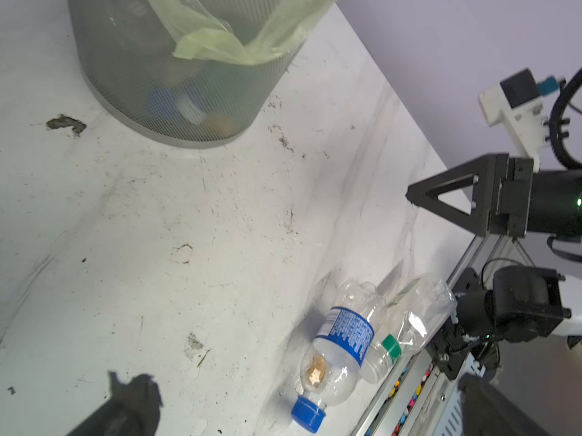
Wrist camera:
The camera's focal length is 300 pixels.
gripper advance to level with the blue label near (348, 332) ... 17.9 cm
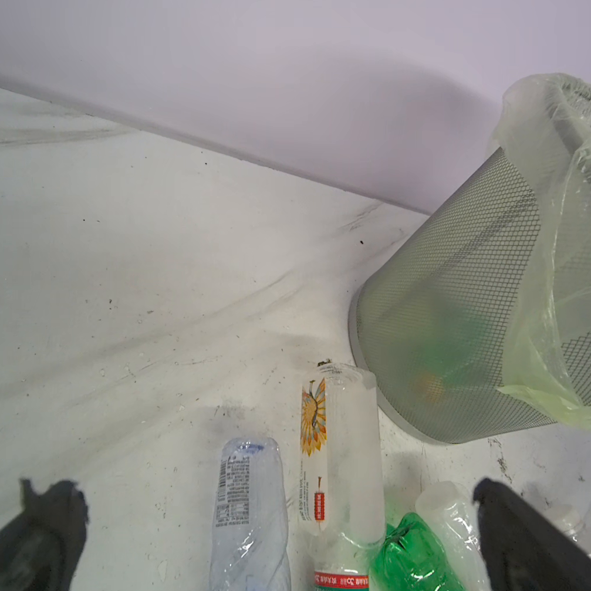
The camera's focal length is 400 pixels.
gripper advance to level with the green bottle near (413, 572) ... 12.3 cm
